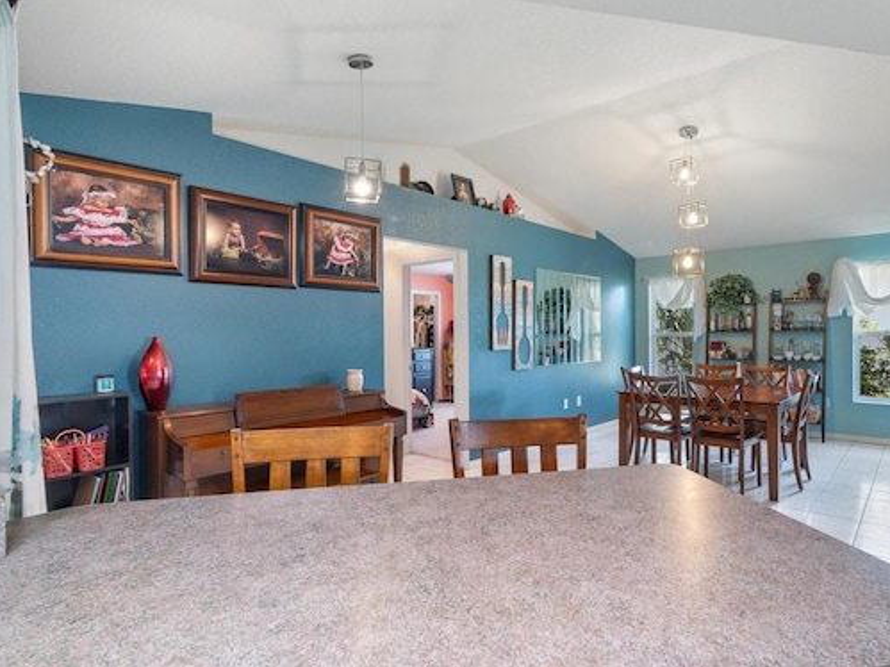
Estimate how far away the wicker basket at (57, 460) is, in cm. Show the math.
Opposite edges: (52, 441), (52, 479)
Physical span ~ 17.1 cm
Apparent span = 479 - 441 = 38 px
Focal length ~ 570 px
Distance from the camera = focal length * physical span / apparent span = 570 * 17.1 / 38 = 256.5 cm
